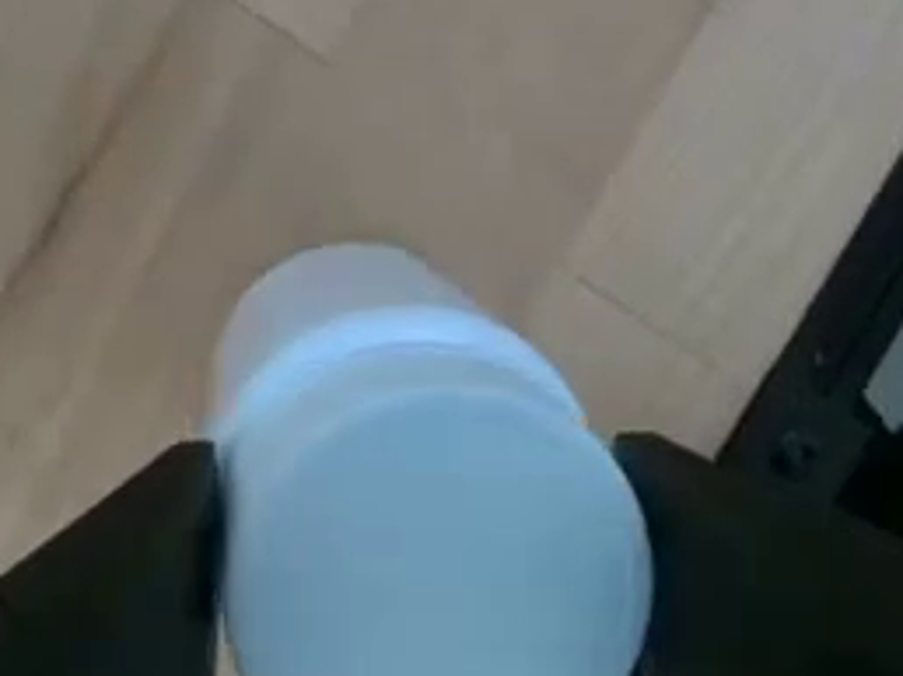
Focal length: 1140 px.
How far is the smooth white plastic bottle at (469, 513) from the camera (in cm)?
9.1
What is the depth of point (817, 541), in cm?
8.0
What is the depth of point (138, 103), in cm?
14.7
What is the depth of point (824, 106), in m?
0.175
